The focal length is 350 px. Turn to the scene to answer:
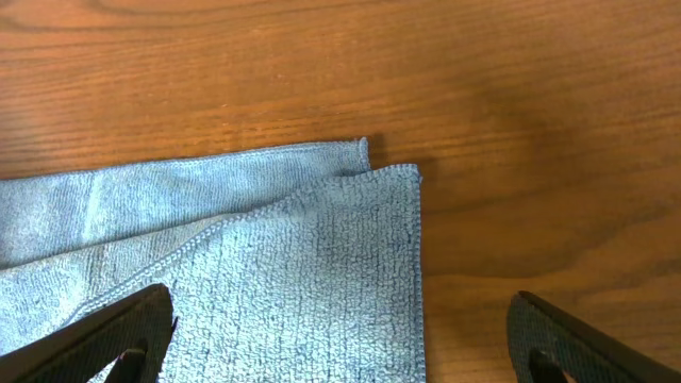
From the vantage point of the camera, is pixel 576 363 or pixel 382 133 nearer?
pixel 576 363

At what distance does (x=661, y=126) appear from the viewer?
0.17 metres

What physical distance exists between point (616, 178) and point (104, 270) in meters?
0.27

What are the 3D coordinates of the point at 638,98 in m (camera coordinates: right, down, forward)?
(0.159, -0.048, 0.180)

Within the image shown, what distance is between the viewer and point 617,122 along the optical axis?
0.583ft

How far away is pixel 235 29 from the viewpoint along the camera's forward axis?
0.773 feet

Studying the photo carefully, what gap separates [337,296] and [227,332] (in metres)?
0.06

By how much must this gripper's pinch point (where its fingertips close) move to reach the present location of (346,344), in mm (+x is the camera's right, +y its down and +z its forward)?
(4, 38, 67)

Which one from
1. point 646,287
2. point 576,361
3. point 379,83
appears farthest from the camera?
point 379,83

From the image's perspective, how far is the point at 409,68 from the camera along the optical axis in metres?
0.21

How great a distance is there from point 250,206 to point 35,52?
0.727 feet

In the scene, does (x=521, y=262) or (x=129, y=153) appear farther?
(x=129, y=153)

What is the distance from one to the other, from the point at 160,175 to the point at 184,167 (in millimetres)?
15

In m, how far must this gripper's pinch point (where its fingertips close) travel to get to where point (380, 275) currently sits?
0.08

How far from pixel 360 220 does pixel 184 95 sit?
0.14 m

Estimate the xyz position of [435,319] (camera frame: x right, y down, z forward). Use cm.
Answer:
(4.6, 6.0, 16.0)

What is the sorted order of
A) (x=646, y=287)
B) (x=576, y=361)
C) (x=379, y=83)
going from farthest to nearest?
(x=379, y=83) → (x=646, y=287) → (x=576, y=361)

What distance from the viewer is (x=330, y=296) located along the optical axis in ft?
0.56

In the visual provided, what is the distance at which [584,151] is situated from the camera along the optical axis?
175 mm

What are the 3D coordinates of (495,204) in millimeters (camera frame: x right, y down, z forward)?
(79, 7, 173)

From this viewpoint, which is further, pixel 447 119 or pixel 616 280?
pixel 447 119

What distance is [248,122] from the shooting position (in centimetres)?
20.9

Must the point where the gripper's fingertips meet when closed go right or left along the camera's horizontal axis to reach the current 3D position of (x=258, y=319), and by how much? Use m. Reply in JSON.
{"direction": "left", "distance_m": 0.039}

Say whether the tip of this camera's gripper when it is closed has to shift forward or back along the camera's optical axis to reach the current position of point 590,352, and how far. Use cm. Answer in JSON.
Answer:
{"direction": "back", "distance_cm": 2.9}

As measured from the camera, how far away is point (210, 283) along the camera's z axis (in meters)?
0.18

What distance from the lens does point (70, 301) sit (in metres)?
0.19

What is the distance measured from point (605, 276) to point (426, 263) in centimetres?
8.0
